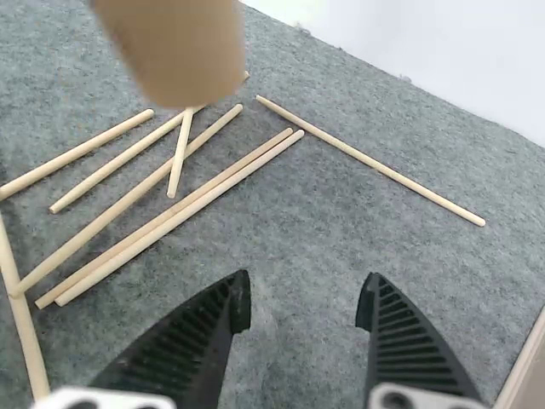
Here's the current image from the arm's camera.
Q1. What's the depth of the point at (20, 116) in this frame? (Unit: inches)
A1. 9.6 inches

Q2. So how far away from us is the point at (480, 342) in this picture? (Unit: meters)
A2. 0.229 meters

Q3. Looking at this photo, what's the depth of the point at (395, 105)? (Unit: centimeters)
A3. 35.5 centimeters

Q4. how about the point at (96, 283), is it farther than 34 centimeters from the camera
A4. no

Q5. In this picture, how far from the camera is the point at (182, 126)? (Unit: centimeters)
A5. 26.9 centimeters

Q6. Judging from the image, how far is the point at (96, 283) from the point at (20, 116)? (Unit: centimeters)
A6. 12.3 centimeters

